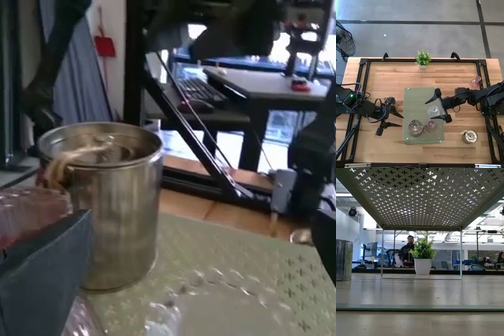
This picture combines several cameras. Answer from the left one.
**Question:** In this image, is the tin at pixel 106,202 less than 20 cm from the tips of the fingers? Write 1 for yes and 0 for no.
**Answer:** 1

